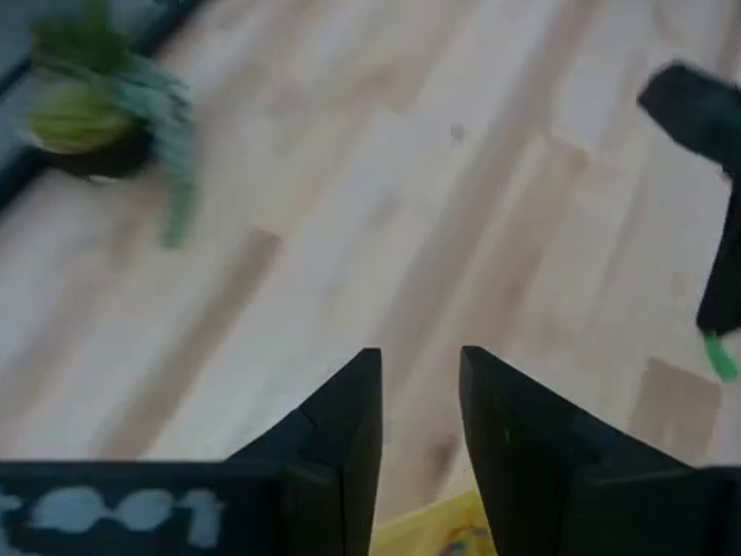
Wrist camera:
Moving straight along its axis, the tool tip reaches the level of the yellow translucent bin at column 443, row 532 after 12.7 centimetres.
Straight-line range from the fingertips to the small potted plant: 35.4 centimetres.
To bring the tool in line with the yellow translucent bin, nudge it right.
To bring the jaws onto the yellow translucent bin vertically in the wrist view, the gripper should travel 18.0 centimetres down.
